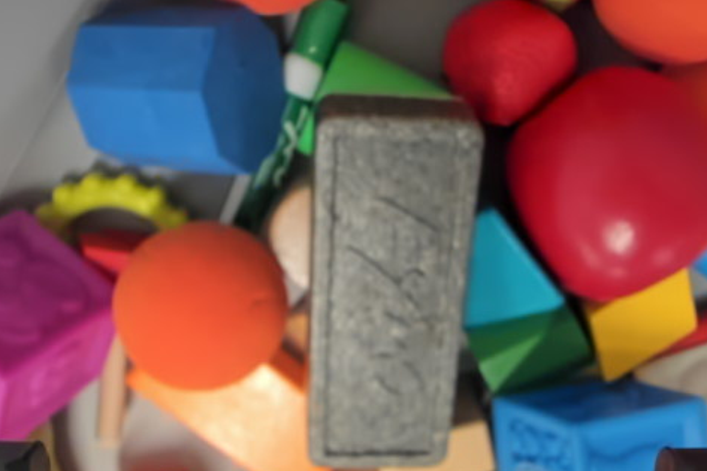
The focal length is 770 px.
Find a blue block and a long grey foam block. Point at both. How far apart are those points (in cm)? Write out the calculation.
Blue block: at (174, 88), depth: about 23.0 cm
Long grey foam block: at (396, 160), depth: about 22.7 cm
Difference across the image: about 7.0 cm
Depth difference = 23.0 - 22.7 = 0.3 cm
Straight-line distance = sqrt(difference across the image^2 + depth difference^2) = sqrt(7.0^2 + 0.3^2) = 7.0 cm
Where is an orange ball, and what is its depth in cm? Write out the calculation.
Pixel: (201, 307)
Edge pixels: (116, 326), (283, 285)
Apparent size = sqrt((283 - 116)^2 + (326 - 285)^2) = 172 px
Real size: about 5.5 cm
Distance = focal length * real size / apparent size = 770 * 5.5 / 172 = 24.6 cm
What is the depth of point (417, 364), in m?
0.256
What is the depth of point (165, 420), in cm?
33.4
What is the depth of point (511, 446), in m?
0.288
